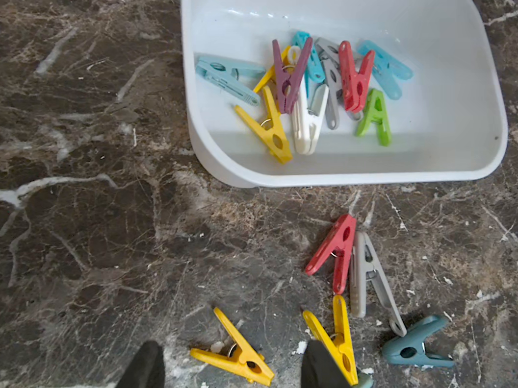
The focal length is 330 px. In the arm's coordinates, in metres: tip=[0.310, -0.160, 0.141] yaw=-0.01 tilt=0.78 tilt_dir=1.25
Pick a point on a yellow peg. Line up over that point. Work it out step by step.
Yellow peg: pixel (243, 363)
Where the gripper would land: (172, 311)
Offset right in the image ≈ 0.044 m
Offset up in the image ≈ -0.030 m
Image right, in the arm's axes = (cos(yaw), sin(yaw)) = (cos(-0.01), sin(-0.01)) = (1.000, -0.010)
Image up, in the arm's axes = (-sin(yaw), cos(yaw)) = (0.010, 1.000)
Move = offset right × image right + offset up × image up = 0.044 × (1.000, -0.010) + (-0.030) × (0.010, 1.000) = (0.044, -0.030) m
Goal = tip + move = (0.310, -0.160) + (0.044, -0.030) = (0.354, -0.190) m
Length of the move = √(0.044² + (-0.030)²) = 0.053 m
Lined up already (within 0.02 m)? 0.053 ≥ 0.02, so no
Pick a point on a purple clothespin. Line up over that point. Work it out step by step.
Purple clothespin: pixel (286, 80)
Where the gripper would land: (172, 311)
Offset right in the image ≈ 0.072 m
Offset up in the image ≈ 0.151 m
Image right, in the arm's axes = (cos(yaw), sin(yaw)) = (cos(-0.01), sin(-0.01)) = (1.000, -0.010)
Image up, in the arm's axes = (-sin(yaw), cos(yaw)) = (0.010, 1.000)
Move = offset right × image right + offset up × image up = 0.072 × (1.000, -0.010) + 0.151 × (0.010, 1.000) = (0.074, 0.150) m
Goal = tip + move = (0.310, -0.160) + (0.074, 0.150) = (0.384, -0.010) m
Length of the move = √(0.074² + 0.150²) = 0.167 m
Lined up already (within 0.02 m)? 0.167 ≥ 0.02, so no
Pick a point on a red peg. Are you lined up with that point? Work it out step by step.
Red peg: pixel (338, 243)
Where the gripper would land: (172, 311)
Offset right in the image ≈ 0.120 m
Offset up in the image ≈ 0.042 m
Image right, in the arm's axes = (cos(yaw), sin(yaw)) = (cos(-0.01), sin(-0.01)) = (1.000, -0.010)
Image up, in the arm's axes = (-sin(yaw), cos(yaw)) = (0.010, 1.000)
Move = offset right × image right + offset up × image up = 0.120 × (1.000, -0.010) + 0.042 × (0.010, 1.000) = (0.120, 0.041) m
Goal = tip + move = (0.310, -0.160) + (0.120, 0.041) = (0.430, -0.119) m
Length of the move = √(0.120² + 0.041²) = 0.127 m
Lined up (within 0.02 m)? 0.127 ≥ 0.02, so no
